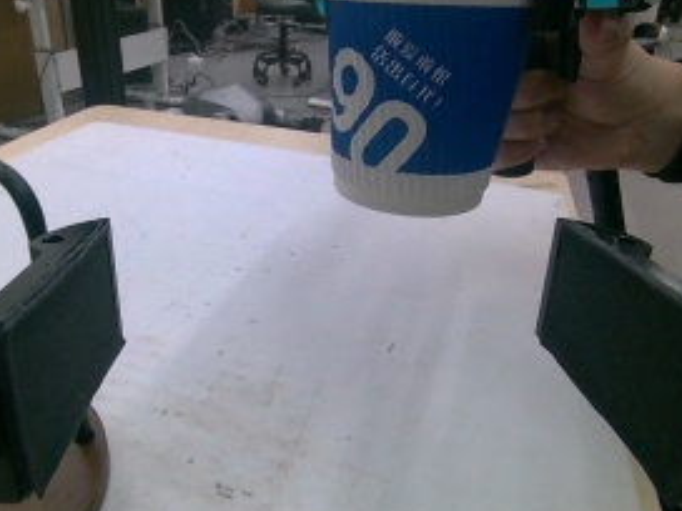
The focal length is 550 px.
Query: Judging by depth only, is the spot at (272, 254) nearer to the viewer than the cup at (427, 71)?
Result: No.
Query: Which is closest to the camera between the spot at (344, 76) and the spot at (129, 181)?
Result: The spot at (344, 76).
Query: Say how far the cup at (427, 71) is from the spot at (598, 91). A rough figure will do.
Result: 145 millimeters.
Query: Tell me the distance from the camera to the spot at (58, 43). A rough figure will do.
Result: 2026 millimeters.
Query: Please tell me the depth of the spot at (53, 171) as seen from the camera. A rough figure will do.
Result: 469 millimeters.
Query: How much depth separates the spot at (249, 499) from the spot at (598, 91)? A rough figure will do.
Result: 53 millimeters.
